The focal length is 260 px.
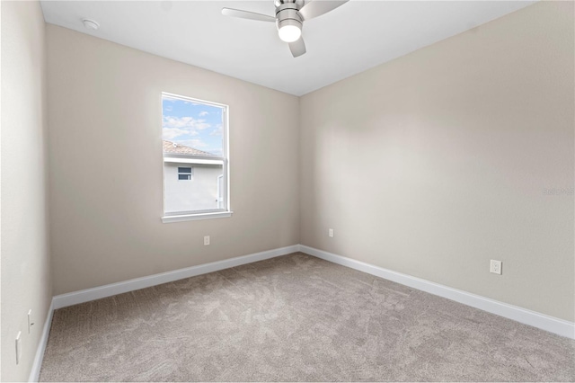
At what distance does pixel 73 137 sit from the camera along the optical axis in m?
2.50

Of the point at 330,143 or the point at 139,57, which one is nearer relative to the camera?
the point at 139,57

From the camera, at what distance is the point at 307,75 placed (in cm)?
352

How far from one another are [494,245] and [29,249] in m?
3.47

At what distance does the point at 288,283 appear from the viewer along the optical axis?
306 cm

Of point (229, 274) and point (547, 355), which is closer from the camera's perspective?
point (547, 355)

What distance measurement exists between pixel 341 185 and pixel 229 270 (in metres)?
1.91

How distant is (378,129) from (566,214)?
185 cm

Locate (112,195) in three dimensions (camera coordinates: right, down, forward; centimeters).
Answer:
(-180, 4, 272)

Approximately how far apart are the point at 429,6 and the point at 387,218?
2.10 meters

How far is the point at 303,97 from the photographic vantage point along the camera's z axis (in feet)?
14.2

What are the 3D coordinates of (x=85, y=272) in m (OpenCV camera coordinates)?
(-1.97, 0.79, 2.58)

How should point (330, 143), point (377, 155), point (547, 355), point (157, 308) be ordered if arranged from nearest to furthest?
point (547, 355)
point (157, 308)
point (377, 155)
point (330, 143)

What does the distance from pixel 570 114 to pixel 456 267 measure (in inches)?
60.5

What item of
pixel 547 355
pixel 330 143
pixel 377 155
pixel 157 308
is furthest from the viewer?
pixel 330 143

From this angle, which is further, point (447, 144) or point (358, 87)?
point (358, 87)

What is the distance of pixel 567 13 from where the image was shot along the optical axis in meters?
1.98

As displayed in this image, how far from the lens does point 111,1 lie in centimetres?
211

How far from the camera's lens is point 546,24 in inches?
81.5

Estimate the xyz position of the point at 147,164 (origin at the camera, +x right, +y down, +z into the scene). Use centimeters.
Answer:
(-155, -29, 294)

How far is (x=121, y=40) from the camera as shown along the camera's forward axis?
2654 millimetres

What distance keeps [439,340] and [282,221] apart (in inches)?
104

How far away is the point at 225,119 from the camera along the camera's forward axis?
360 centimetres
